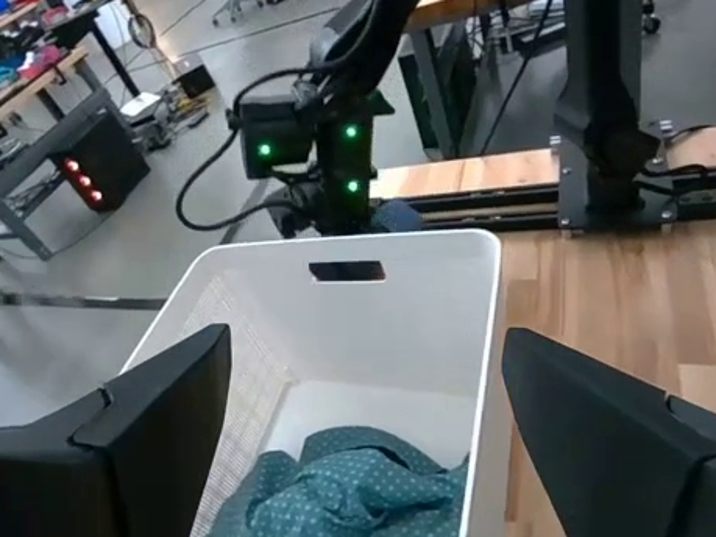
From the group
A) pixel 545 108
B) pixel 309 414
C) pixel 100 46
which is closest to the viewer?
pixel 309 414

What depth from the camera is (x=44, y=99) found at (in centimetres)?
338.0

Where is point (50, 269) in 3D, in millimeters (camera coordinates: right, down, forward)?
(-1876, 4, 2950)

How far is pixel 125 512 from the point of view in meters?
0.061

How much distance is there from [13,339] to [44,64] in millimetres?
1816

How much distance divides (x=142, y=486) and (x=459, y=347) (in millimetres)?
450

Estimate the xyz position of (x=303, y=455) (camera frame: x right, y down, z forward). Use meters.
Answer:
(-0.056, 0.190, 0.510)

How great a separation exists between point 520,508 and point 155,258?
2.525 m

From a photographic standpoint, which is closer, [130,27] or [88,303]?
[88,303]

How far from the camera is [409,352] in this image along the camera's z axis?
0.524 m

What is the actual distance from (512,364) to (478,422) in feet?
0.627

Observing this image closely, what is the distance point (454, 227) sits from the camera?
0.734 m

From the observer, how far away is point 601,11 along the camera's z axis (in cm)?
49.6

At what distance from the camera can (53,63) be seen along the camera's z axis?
3160 millimetres

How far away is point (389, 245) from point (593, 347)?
0.869ft

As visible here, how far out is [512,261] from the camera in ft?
2.190

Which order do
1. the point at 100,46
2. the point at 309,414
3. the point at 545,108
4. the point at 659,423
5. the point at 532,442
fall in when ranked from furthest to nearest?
1. the point at 100,46
2. the point at 545,108
3. the point at 309,414
4. the point at 532,442
5. the point at 659,423

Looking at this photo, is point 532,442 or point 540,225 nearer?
point 532,442

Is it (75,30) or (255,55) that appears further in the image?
(255,55)

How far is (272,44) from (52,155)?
7.069ft

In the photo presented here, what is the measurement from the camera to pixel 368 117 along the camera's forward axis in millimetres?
483

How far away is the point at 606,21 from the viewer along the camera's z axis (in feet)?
1.642

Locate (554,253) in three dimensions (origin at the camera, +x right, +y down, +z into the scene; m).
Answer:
(0.247, -0.019, 0.653)
